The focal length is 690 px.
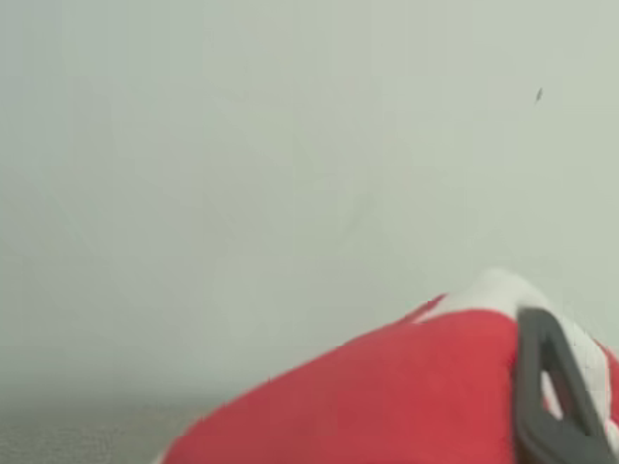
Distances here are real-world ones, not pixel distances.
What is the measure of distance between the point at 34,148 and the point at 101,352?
16.0 centimetres

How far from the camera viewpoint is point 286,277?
1.629 feet

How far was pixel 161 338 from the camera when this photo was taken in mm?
518

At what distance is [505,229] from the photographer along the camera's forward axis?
1.598 feet

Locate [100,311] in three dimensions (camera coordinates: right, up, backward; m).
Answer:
(-0.135, -0.054, -0.499)

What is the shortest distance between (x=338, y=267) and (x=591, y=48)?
0.726ft

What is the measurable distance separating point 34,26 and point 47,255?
0.476 feet

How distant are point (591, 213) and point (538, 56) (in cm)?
13.8

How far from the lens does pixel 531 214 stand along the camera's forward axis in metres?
0.481

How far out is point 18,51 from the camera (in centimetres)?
39.1

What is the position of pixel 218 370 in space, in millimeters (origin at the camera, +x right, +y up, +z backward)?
(-66, -105, -542)

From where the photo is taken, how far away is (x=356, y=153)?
44.1 centimetres

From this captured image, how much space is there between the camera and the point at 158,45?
15.49 inches

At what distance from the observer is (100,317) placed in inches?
19.77

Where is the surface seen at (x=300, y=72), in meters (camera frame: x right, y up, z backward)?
(-0.003, 0.088, -0.407)

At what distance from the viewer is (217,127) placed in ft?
1.389

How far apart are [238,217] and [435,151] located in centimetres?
13.2
